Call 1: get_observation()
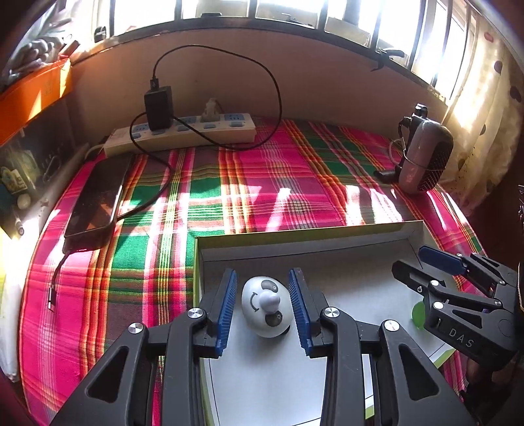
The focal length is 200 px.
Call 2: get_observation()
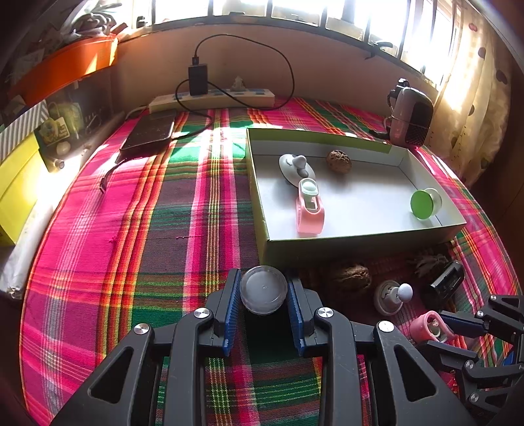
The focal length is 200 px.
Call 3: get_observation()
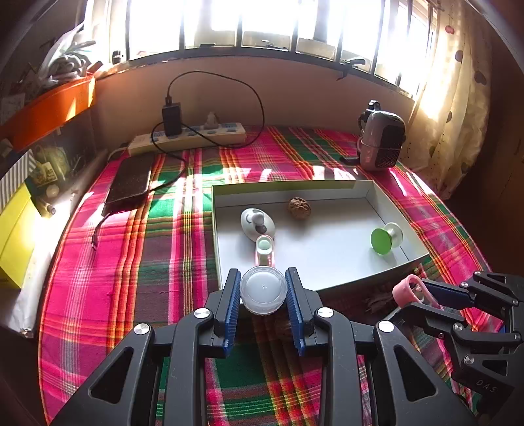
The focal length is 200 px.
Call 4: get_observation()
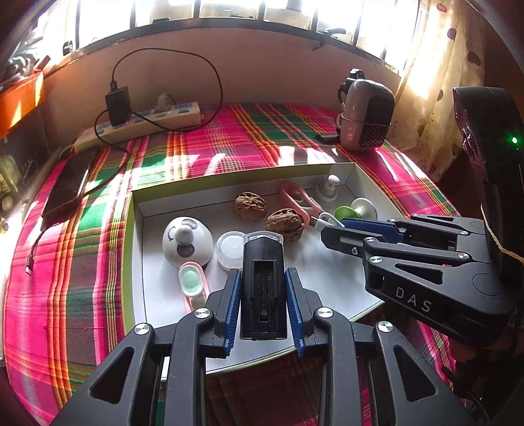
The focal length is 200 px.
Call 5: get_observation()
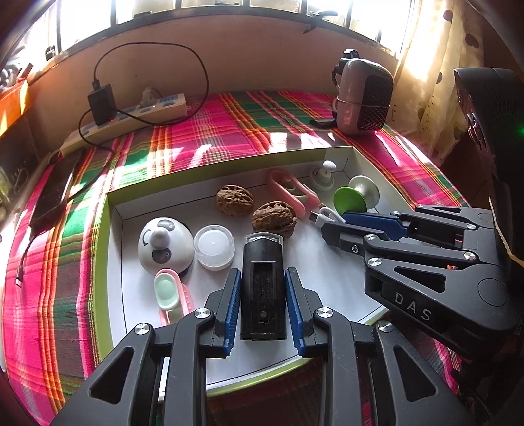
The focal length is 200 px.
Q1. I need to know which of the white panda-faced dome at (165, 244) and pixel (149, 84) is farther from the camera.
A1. Pixel (149, 84).

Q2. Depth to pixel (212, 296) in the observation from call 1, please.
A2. Around 92 mm.

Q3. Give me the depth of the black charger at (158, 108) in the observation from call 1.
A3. Around 243 mm.

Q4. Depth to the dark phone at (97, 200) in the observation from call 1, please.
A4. Around 178 mm.

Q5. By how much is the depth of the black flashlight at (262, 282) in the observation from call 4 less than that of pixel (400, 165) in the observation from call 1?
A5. 166 mm.

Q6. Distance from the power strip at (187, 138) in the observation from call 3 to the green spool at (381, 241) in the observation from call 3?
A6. Around 383 mm.

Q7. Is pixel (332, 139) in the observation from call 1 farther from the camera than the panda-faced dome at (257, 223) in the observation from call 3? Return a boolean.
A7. True

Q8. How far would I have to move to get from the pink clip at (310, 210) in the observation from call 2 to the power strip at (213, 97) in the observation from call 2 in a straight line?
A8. Around 320 mm.

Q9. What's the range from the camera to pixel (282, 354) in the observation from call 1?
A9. Around 122 mm.

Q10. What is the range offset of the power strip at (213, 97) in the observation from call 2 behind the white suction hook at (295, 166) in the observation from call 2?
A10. Around 147 mm.

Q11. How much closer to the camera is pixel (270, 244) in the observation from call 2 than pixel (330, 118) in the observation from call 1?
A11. 303 mm.

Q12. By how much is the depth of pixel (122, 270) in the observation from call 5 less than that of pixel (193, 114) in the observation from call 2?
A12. 199 mm.

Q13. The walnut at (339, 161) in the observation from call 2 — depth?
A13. Around 198 mm.

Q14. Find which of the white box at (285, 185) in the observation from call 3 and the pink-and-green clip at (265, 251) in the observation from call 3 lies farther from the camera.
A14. The white box.

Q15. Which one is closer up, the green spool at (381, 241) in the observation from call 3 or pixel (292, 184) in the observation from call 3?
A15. The green spool at (381, 241) in the observation from call 3.

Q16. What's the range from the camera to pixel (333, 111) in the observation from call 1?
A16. Around 396 mm.

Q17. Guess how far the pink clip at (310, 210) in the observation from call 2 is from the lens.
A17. Around 145 mm.

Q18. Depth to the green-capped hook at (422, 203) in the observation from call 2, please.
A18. Around 172 mm.

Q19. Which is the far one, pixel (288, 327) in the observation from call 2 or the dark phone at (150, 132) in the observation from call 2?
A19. The dark phone at (150, 132) in the observation from call 2.

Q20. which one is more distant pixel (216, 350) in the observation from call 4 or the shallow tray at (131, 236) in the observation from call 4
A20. The shallow tray at (131, 236) in the observation from call 4.

